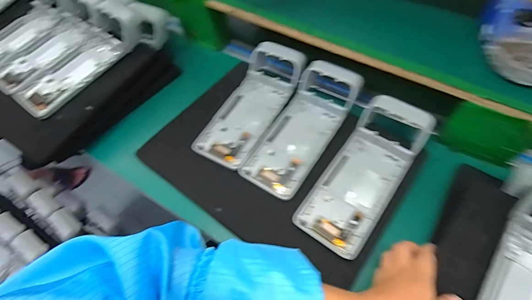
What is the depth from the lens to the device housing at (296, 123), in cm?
40.8
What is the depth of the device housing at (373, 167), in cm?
37.0
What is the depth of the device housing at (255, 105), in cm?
43.9
